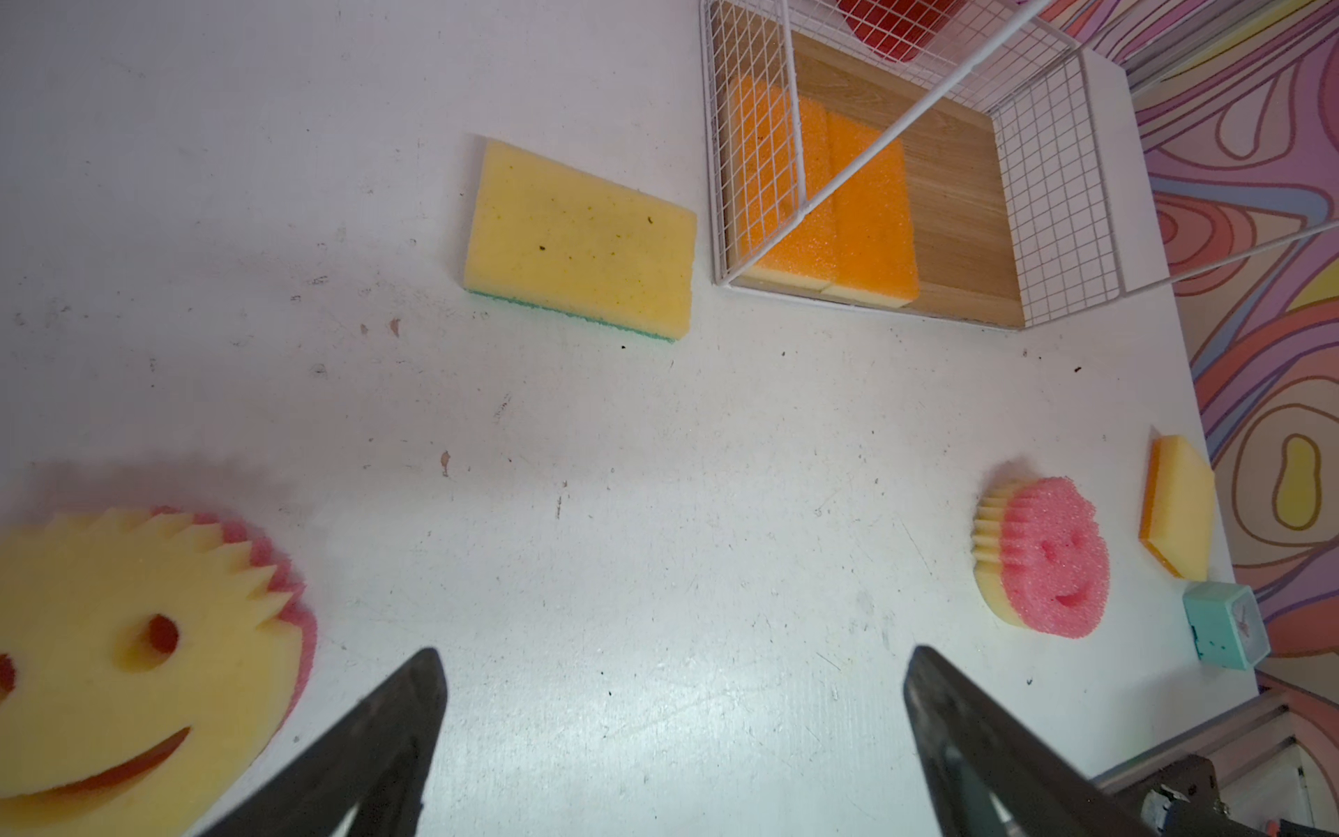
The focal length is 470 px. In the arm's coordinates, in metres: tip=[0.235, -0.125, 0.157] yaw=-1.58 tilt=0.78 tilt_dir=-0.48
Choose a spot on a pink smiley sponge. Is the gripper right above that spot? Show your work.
Pink smiley sponge: pixel (1043, 559)
Where the gripper would land: (541, 587)
Gap right in the image ≈ 0.331 m
Gap up in the image ≈ 0.004 m
Image right, in the arm's axes = (cos(yaw), sin(yaw)) = (cos(-1.58), sin(-1.58)) = (-0.009, -1.000)
Image up, in the arm's axes = (-sin(yaw), cos(yaw)) = (1.000, -0.009)
Move = gap right · image right + gap up · image up = 0.331 · (-0.009, -1.000) + 0.004 · (1.000, -0.009) = (0.001, -0.331) m
Goal = tip + move = (0.235, -0.125) + (0.001, -0.331) = (0.236, -0.456) m
Distance to move = √(0.001² + (-0.331)²) = 0.331 m
Lined up (within 0.02 m)? 0.331 ≥ 0.02, so no
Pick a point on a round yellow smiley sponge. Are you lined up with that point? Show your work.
Round yellow smiley sponge: pixel (138, 667)
Where the gripper would land: (541, 587)
Gap right in the image ≈ -0.126 m
Gap up in the image ≈ -0.011 m
Image right, in the arm's axes = (cos(yaw), sin(yaw)) = (cos(-1.58), sin(-1.58)) = (-0.009, -1.000)
Image up, in the arm's axes = (-sin(yaw), cos(yaw)) = (1.000, -0.009)
Move = gap right · image right + gap up · image up = -0.126 · (-0.009, -1.000) + (-0.011) · (1.000, -0.009) = (-0.010, 0.126) m
Goal = tip + move = (0.235, -0.125) + (-0.010, 0.126) = (0.225, 0.001) m
Distance to move = √((-0.010)² + 0.126²) = 0.126 m
Lined up (within 0.02 m)? 0.126 ≥ 0.02, so no
